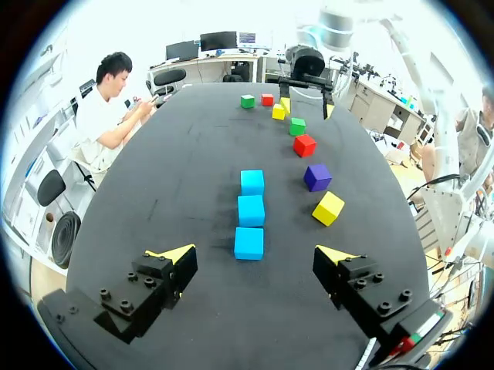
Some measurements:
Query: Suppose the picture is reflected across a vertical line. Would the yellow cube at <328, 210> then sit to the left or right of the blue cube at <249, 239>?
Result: left
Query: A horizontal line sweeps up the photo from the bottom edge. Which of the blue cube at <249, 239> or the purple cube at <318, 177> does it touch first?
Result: the blue cube
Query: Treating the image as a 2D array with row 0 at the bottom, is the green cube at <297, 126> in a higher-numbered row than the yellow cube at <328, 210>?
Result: yes
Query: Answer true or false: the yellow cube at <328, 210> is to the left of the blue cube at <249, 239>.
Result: false
